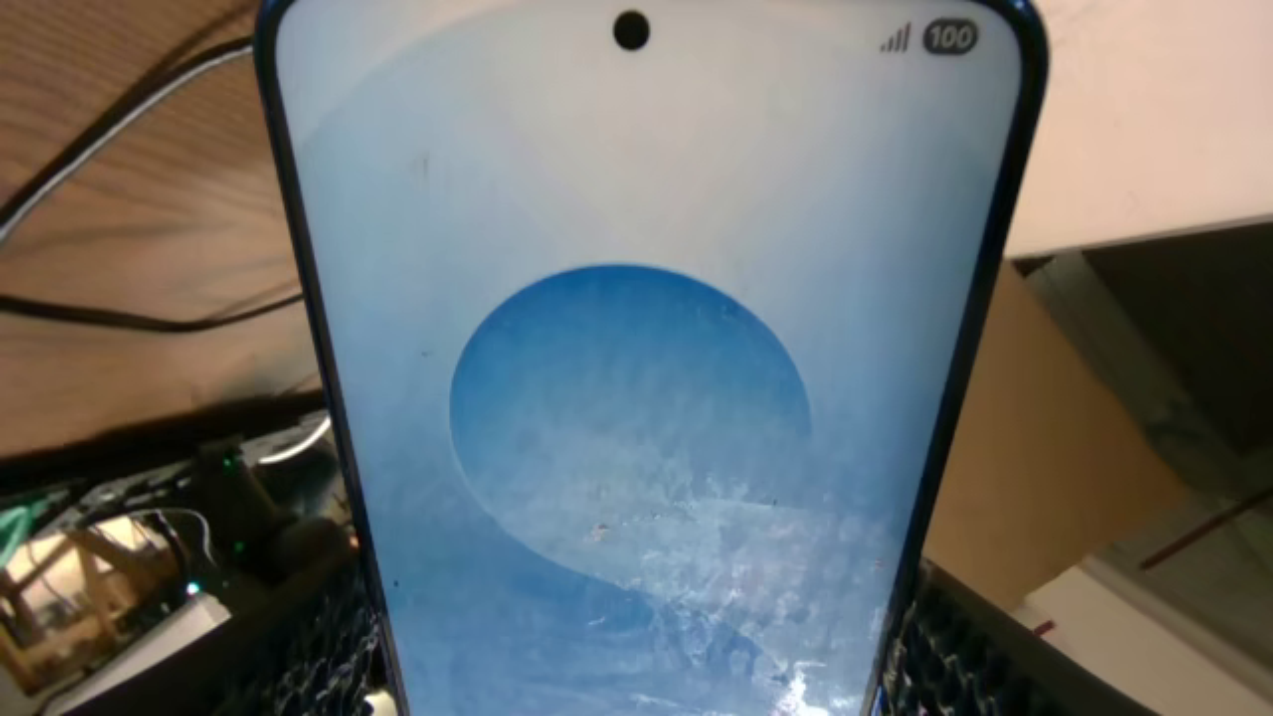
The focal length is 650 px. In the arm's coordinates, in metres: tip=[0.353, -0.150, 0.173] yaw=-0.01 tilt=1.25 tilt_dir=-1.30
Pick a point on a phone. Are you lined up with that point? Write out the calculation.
Phone: pixel (651, 201)
Going straight down, the gripper lands: above the picture
Error right in the picture ≈ 0.033 m
Error up in the picture ≈ 0.030 m (measured parallel to the ground, though from here the point appears below the landing spot)
Picture right, in the arm's axes = (cos(yaw), sin(yaw)) = (cos(-0.01), sin(-0.01)) = (1.000, -0.010)
Picture up, in the arm's axes = (-sin(yaw), cos(yaw)) = (0.010, 1.000)
Move = error right × picture right + error up × picture up = 0.033 × (1.000, -0.010) + 0.030 × (0.010, 1.000) = (0.033, 0.030) m
Goal = tip + move = (0.353, -0.150) + (0.033, 0.030) = (0.386, -0.120) m
Length of the move = √(0.033² + 0.030²) = 0.045 m
Lined up (within 0.02 m)? 0.045 ≥ 0.02, so no
